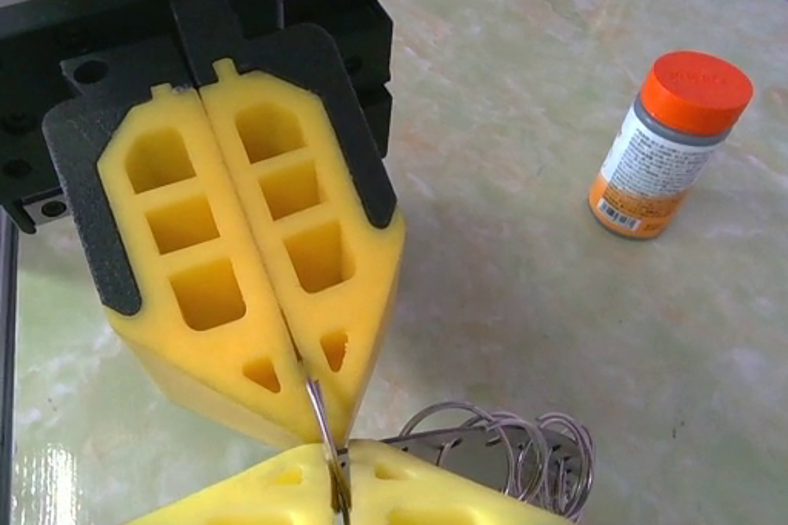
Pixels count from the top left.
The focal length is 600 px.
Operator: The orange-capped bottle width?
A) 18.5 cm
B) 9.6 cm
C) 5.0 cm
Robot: C
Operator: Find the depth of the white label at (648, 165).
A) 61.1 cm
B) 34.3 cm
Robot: B
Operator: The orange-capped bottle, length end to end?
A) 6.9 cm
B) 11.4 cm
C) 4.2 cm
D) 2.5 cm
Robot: B
